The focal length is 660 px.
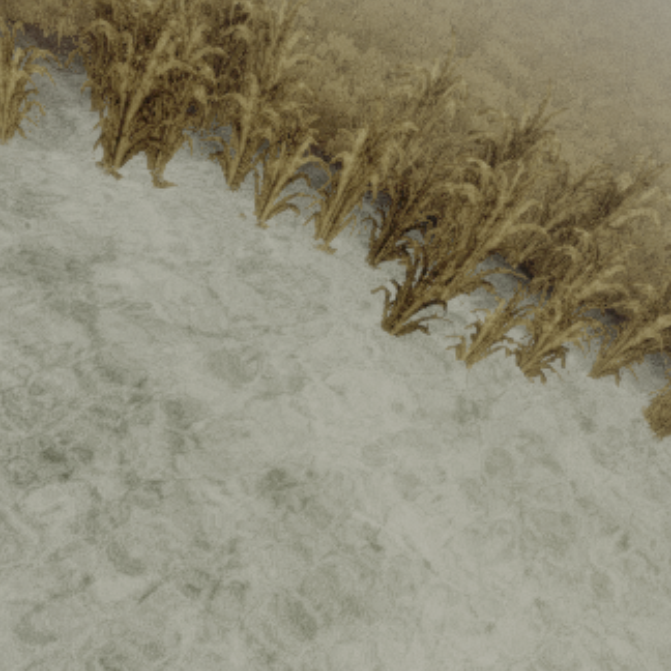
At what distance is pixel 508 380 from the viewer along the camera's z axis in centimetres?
686

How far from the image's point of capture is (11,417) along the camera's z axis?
14.7 feet

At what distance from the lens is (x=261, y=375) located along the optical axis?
5.63 meters

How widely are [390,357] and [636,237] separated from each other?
4.70m

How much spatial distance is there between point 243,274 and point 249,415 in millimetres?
1596

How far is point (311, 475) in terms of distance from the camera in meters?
5.22

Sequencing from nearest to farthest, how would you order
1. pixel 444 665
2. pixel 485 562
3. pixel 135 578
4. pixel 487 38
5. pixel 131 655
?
pixel 131 655
pixel 135 578
pixel 444 665
pixel 485 562
pixel 487 38

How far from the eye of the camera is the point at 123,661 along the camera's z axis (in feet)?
12.7

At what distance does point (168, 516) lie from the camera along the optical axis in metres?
4.53

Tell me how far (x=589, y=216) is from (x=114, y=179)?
487cm

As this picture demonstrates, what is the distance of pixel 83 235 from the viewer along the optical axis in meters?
5.80

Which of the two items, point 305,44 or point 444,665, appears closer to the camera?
point 444,665

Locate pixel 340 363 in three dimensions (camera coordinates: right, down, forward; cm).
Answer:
(4, 24, 608)

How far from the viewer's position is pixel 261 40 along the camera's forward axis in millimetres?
6471

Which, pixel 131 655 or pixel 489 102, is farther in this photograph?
pixel 489 102

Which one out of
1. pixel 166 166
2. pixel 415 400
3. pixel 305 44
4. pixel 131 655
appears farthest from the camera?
pixel 305 44

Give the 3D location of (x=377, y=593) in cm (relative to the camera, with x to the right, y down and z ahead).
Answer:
(29, 181, 482)

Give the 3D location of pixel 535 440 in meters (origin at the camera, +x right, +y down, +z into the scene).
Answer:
(1.90, 0.98, 6.45)

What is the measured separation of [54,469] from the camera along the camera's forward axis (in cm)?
439

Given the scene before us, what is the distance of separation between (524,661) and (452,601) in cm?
65

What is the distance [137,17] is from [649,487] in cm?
655

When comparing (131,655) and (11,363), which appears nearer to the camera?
(131,655)

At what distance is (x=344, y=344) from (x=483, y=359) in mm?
1601
